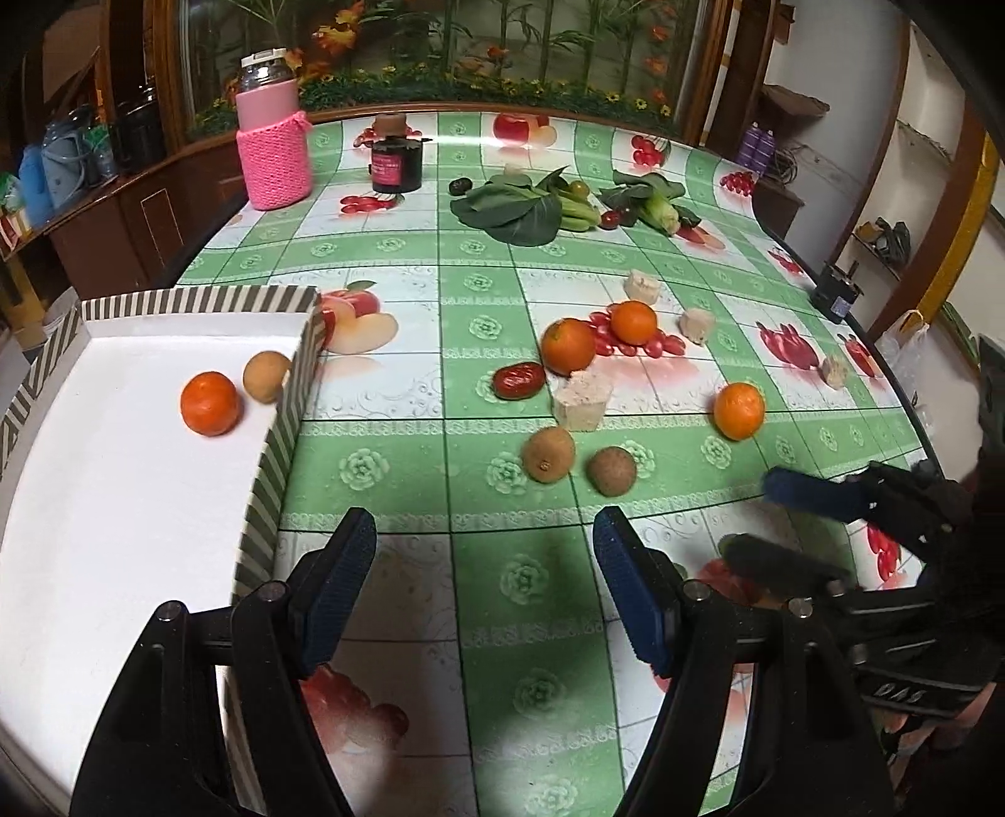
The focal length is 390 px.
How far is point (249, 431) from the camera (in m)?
0.173
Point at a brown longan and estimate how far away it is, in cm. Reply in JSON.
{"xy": [266, 376], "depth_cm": 17.0}
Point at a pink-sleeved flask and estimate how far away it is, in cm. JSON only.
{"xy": [272, 142], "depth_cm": 27.7}
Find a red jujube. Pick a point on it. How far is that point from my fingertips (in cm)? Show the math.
Where the fingertips would meet: at (482, 513), depth ≈ 13.1 cm
Red jujube: at (519, 381), depth ≈ 19.7 cm
Forward = object depth - fingertip depth = 19.7 - 13.1 = 6.6 cm
Right of the fingertips ≈ 1.8 cm
Down from the fingertips ≈ -5.1 cm
Distance = √(forward² + right² + down²) = √(6.6² + 1.8² + (-5.1)²) = 8.5 cm
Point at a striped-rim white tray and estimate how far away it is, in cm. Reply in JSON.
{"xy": [286, 403], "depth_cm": 15.4}
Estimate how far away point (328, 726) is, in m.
0.102
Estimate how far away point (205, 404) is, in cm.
15.2
